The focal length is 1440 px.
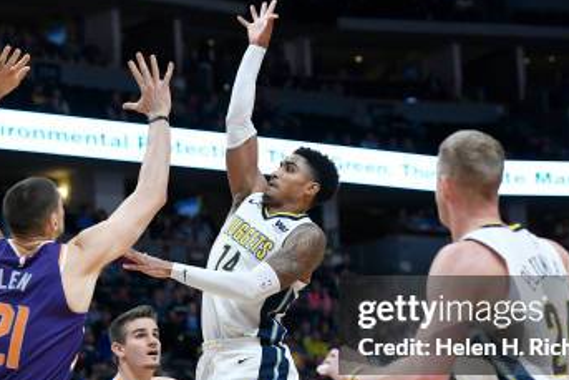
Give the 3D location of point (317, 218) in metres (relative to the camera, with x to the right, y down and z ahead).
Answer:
(0.79, 0.68, 34.65)

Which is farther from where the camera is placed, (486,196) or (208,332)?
(208,332)

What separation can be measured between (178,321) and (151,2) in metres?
12.1

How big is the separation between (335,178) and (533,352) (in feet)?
10.9

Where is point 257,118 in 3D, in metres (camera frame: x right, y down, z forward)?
(-0.55, -1.49, 30.15)

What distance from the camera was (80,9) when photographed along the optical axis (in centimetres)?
3321

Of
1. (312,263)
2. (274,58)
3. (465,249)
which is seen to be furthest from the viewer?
(274,58)

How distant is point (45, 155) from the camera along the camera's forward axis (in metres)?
26.0

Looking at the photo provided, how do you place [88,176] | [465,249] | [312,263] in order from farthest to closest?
[88,176] > [312,263] > [465,249]

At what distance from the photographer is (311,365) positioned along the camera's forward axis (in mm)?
22556

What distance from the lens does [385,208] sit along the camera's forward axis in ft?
121

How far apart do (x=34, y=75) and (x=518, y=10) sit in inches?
610

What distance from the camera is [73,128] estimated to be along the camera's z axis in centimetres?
2609

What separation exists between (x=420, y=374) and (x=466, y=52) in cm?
3554

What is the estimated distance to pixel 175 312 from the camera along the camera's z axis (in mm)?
22764

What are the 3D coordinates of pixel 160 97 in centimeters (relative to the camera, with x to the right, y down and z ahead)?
(-51, -38, 596)

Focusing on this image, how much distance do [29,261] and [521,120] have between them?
31919 millimetres

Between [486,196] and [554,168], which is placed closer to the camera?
[486,196]

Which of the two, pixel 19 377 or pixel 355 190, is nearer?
pixel 19 377

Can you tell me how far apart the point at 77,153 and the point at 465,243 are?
21.6m

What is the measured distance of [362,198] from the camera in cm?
3512

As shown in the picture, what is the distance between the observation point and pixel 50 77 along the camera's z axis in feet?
95.2

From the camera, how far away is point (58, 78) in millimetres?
29274
